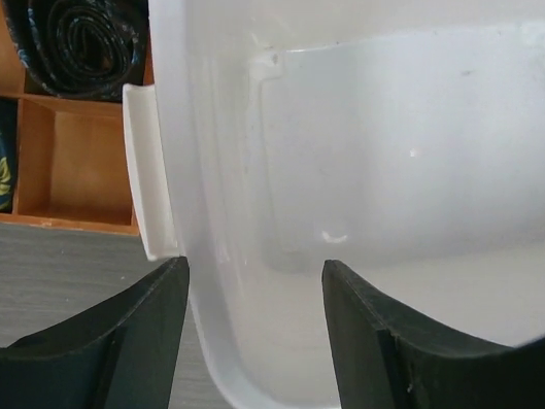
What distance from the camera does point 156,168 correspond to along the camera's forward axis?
186 millimetres

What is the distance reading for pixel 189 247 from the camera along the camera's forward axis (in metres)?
0.155

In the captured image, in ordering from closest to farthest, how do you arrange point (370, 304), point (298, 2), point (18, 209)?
1. point (370, 304)
2. point (18, 209)
3. point (298, 2)

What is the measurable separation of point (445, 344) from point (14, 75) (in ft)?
1.190

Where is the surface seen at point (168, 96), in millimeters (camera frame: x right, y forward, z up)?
(-39, 153, 41)

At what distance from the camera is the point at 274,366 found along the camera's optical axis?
178mm

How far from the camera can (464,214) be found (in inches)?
13.63

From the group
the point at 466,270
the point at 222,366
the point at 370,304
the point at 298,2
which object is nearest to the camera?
the point at 370,304

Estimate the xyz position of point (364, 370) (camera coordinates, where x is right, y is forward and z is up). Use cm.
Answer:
(2.0, 8.9, -3.7)

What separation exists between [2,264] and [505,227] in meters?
0.424

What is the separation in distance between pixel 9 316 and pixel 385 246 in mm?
322

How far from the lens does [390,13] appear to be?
0.336m

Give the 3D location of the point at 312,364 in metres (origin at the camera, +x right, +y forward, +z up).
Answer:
(0.019, 0.189, -0.075)

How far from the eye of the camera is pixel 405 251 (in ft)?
1.130

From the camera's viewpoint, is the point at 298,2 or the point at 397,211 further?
the point at 397,211

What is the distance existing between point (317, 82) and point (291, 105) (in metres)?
0.029

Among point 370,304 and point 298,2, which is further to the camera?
point 298,2

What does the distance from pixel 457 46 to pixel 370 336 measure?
0.331 m

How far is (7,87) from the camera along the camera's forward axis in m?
0.314

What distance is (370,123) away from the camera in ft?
1.111

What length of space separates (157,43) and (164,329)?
0.105 m

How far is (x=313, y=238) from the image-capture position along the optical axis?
13.36 inches
